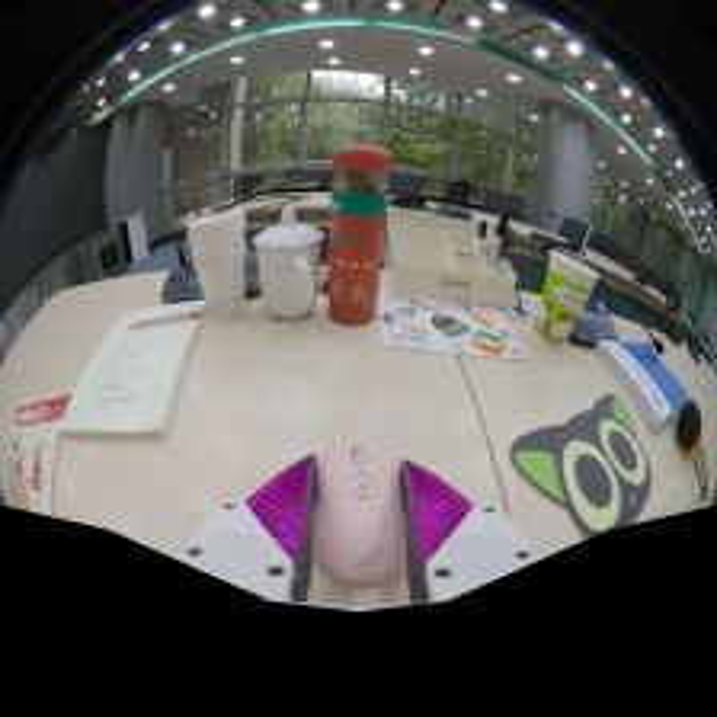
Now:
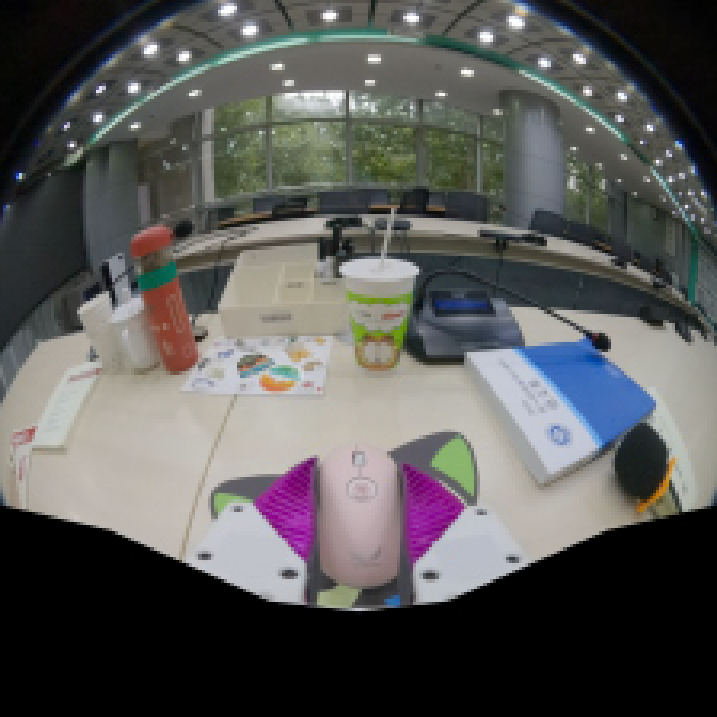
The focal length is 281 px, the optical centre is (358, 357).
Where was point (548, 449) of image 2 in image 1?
[656, 408]
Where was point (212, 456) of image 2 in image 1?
[482, 417]
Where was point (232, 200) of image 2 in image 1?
[260, 169]
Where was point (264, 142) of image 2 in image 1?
[298, 116]
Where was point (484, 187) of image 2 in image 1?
[513, 186]
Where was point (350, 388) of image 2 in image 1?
[545, 357]
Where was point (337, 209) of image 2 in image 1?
hidden
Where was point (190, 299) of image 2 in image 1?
hidden
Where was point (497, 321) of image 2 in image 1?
[602, 319]
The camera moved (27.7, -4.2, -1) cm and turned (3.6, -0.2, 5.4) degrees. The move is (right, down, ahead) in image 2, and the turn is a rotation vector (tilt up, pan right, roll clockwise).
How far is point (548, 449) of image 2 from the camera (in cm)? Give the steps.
In image 1: (656, 408)
Lens distortion: too large to triangulate
Depth by eye ≈ 21.4 cm
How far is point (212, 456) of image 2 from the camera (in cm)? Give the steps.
In image 1: (482, 417)
Lens distortion: too large to triangulate
Depth by eye ≈ 25.2 cm
